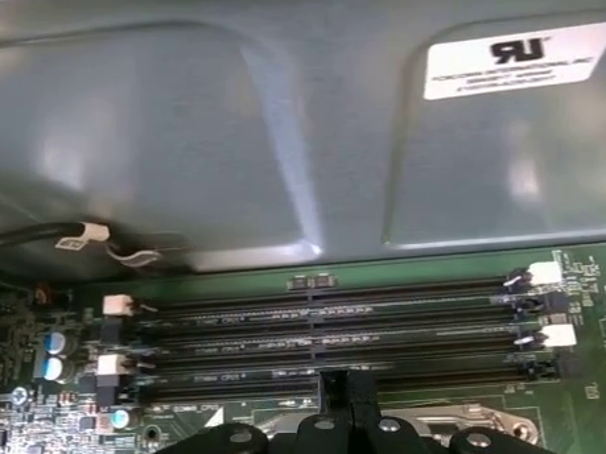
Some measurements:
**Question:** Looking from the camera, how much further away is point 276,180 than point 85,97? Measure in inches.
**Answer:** My estimate is 1.5 inches.

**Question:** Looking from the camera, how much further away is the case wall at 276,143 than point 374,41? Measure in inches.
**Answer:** My estimate is 1.4 inches.

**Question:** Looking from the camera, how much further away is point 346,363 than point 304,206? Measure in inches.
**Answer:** My estimate is 1.2 inches.

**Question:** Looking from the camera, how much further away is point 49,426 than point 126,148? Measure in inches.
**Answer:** My estimate is 2.7 inches.

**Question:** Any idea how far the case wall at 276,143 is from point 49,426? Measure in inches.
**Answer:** Roughly 5.6 inches in a straight line.

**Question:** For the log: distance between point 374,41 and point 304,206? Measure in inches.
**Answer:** 2.9 inches or so.

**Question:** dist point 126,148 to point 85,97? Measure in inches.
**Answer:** The distance is about 0.8 inches.

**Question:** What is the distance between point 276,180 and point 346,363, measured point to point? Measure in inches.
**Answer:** It's about 3.1 inches.

